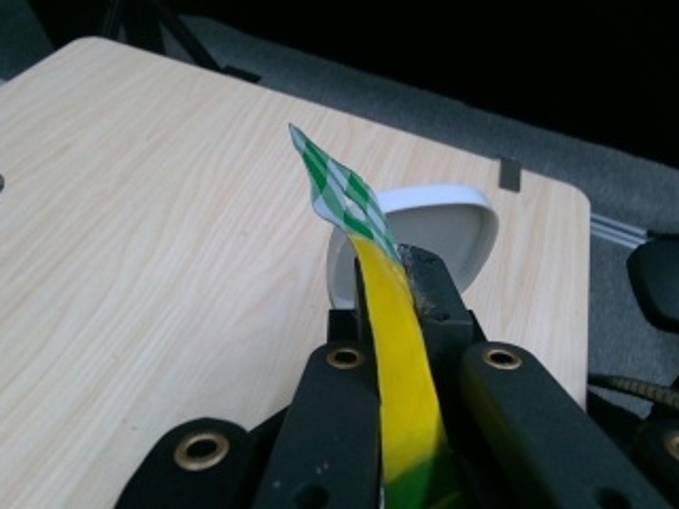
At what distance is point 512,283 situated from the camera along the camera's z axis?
0.386 meters

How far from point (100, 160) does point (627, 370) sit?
1.187 m

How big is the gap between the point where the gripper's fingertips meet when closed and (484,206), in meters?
0.092

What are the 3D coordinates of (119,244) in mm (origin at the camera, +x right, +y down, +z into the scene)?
(-175, -8, 373)

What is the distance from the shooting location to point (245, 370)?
0.318m

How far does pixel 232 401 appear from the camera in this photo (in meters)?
0.304

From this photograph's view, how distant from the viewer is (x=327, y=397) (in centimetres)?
6.5

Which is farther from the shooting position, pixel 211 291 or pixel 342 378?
pixel 211 291

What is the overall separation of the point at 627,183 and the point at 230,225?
1.547 meters

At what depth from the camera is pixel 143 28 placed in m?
1.475

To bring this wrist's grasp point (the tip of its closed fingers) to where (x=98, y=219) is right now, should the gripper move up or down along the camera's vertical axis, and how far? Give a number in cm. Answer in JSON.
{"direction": "up", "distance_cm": 3.7}

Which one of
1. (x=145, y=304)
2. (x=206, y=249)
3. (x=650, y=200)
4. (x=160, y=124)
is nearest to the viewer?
(x=145, y=304)

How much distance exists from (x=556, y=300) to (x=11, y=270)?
429mm

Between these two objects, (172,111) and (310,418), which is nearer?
(310,418)

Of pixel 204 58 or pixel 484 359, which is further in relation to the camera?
pixel 204 58

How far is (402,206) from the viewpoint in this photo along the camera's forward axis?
6.94 inches

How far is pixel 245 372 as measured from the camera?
31.8 cm

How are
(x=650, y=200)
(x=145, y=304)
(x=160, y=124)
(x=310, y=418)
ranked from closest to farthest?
1. (x=310, y=418)
2. (x=145, y=304)
3. (x=160, y=124)
4. (x=650, y=200)

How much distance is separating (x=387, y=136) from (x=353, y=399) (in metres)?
0.452

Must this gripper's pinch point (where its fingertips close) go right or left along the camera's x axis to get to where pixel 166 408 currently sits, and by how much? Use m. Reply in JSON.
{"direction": "left", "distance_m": 0.124}

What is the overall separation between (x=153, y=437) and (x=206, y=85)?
0.378 metres

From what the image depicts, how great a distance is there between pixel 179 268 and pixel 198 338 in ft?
0.212

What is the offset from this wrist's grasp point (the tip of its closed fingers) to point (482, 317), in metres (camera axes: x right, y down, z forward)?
(0.101, 0.042, 0.250)

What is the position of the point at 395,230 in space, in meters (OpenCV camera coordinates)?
(0.024, -0.010, 0.192)

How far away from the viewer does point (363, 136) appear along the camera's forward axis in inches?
19.11

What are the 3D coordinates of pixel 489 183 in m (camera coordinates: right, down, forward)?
(0.151, -0.072, 0.461)

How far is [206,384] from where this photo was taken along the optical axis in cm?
31.0
